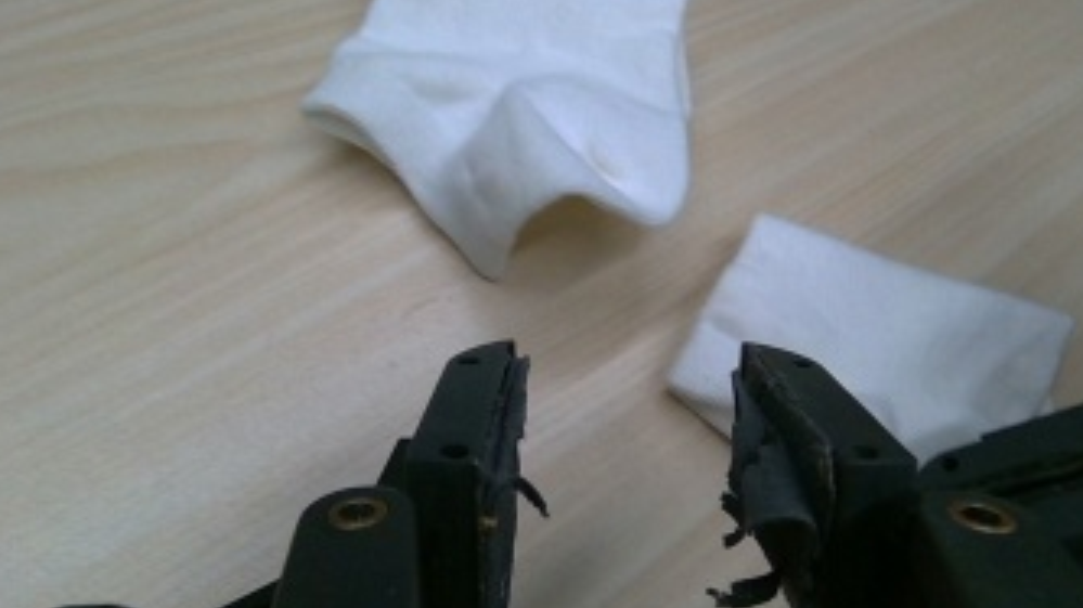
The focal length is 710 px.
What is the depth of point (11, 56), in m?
0.17
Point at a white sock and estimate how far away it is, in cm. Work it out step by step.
Pixel: (505, 82)
Edges: (323, 128), (684, 128)
Size in the image = 684 - 323 = 361 px
Physical size ≈ 8.3 cm
Distance from the camera = focal length × physical size / size in the image = 710 × 8.3 / 361 = 16.3 cm
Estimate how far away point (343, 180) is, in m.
0.17
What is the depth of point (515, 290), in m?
0.16
